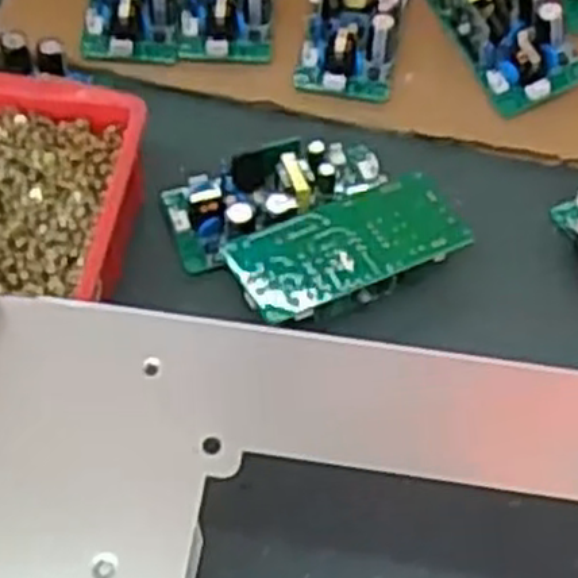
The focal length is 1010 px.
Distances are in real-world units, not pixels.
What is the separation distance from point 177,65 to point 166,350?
257 mm

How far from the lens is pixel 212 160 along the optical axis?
57.0cm

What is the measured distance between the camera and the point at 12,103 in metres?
0.521

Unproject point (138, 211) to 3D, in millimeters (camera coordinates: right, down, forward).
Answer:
(-80, -41, 542)

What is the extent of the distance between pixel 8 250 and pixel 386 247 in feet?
0.600

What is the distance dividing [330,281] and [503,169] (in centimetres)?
13.6

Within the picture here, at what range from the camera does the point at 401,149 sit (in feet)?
1.884

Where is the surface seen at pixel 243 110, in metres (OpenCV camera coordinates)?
(-0.026, -0.101, 0.588)

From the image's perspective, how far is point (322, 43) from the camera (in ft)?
1.910

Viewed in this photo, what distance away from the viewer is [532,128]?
576 millimetres

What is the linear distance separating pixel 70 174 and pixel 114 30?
0.128m

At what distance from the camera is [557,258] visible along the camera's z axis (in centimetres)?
53.4

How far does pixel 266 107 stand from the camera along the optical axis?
587 millimetres

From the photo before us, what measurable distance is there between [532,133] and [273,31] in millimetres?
161

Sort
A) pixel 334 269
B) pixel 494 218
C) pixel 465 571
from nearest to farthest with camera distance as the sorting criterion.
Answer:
1. pixel 465 571
2. pixel 334 269
3. pixel 494 218

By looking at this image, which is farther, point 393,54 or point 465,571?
point 393,54

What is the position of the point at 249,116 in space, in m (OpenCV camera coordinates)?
(-0.023, -0.097, 0.585)

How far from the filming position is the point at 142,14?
58.8cm

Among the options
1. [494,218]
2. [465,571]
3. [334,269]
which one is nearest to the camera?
[465,571]

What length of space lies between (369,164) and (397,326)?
103 mm

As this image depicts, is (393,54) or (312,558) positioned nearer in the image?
(312,558)

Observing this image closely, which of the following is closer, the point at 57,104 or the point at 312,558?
the point at 312,558

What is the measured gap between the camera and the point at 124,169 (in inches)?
19.19
